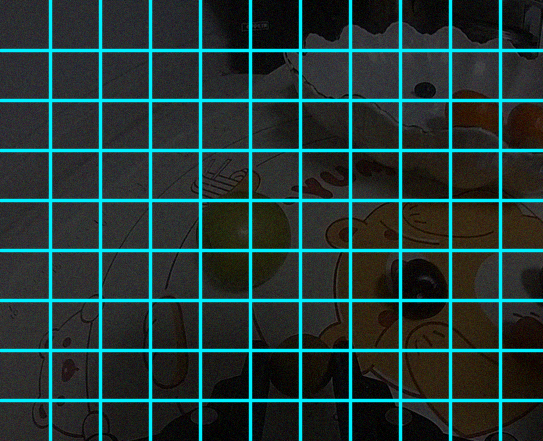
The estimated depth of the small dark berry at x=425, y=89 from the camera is 12.2 inches.
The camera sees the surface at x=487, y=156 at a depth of 5.9 inches.
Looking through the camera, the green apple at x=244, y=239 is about 6.3 inches away.
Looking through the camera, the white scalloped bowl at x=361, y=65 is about 13.0 inches away.
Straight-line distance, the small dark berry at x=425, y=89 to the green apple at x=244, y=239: 10.5 inches.
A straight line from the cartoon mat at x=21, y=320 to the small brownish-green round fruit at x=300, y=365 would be 8.2 inches long.
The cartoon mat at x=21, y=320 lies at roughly 7.6 inches from the camera.
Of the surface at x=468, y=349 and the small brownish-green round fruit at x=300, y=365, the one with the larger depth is the surface at x=468, y=349.
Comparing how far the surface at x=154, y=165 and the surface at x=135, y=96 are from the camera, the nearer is the surface at x=154, y=165.
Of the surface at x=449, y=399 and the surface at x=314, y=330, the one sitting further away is the surface at x=314, y=330.
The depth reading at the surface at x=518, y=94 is 11.3 inches.
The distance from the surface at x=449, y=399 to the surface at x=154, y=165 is 11.3 inches.
